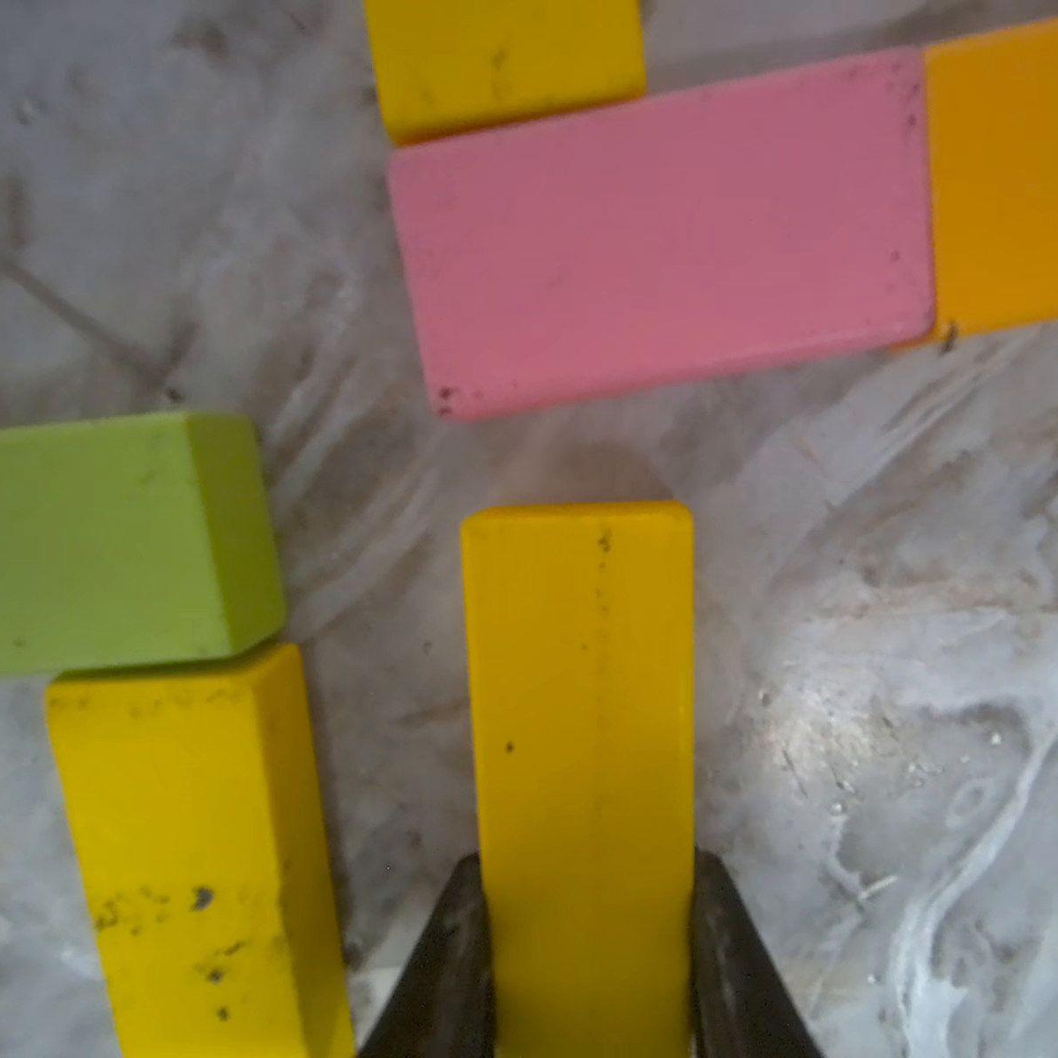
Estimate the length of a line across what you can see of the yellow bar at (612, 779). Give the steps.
Actual size ≈ 2.8 cm
Edge pixels: (476, 780), (693, 779)
Size in pixels = √((693 − 476)² + (780 − 779)²) = 217 px
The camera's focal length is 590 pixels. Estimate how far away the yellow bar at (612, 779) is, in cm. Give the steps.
Depth = focal length × actual size / size in pixels = 590 × 2.8 / 217 = 7.6 cm
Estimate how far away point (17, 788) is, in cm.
9.8
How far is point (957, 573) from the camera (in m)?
0.090
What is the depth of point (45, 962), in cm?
10.4
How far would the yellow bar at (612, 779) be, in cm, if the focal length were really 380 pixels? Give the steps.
Depth = focal length × actual size / size in pixels = 380 × 2.8 / 217 = 4.9 cm
